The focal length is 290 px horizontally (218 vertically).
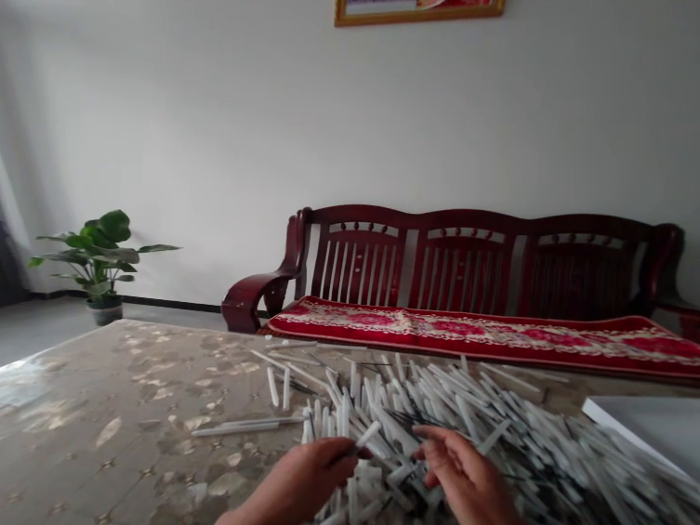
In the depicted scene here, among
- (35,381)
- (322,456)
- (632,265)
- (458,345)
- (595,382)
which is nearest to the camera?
(322,456)

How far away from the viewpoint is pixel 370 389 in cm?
51.4

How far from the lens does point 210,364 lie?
0.592m

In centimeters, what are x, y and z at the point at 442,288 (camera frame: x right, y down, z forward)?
(45.5, 17.1, 143.7)

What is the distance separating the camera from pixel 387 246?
59.09 inches

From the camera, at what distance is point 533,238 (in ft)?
4.585

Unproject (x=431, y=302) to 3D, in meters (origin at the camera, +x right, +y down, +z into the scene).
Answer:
(0.403, 0.267, 1.443)

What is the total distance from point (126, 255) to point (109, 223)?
424mm

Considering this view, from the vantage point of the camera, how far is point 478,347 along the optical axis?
0.952 metres

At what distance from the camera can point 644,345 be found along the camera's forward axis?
114.4 cm

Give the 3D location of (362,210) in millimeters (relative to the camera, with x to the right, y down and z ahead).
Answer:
(61, -337, 1471)

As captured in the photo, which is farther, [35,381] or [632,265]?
[632,265]

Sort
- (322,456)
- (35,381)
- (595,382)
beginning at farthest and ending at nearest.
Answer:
(595,382) > (35,381) > (322,456)

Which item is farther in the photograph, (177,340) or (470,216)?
(470,216)

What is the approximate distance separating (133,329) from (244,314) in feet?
1.075

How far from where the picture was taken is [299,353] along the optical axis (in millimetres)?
657

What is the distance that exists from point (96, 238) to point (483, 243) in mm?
2138

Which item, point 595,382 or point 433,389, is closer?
point 433,389

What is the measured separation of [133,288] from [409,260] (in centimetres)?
155.5

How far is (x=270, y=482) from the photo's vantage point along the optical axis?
25.9cm

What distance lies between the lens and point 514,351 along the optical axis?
93.4cm

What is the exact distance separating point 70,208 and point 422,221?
2.079 meters

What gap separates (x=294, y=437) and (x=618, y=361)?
1.061 meters
